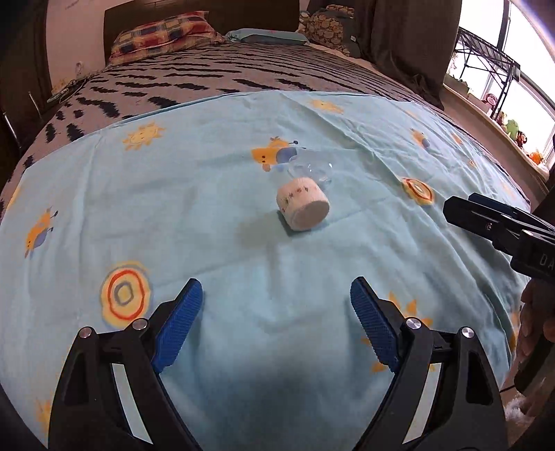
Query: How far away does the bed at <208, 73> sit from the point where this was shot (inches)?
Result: About 16.9 inches.
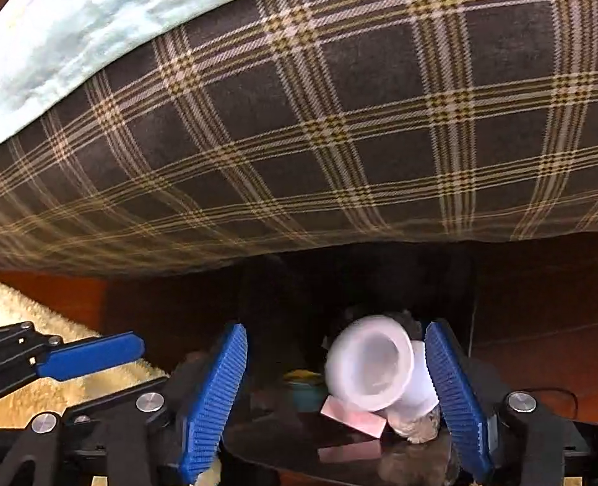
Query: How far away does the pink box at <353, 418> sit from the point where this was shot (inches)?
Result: About 15.5 inches.
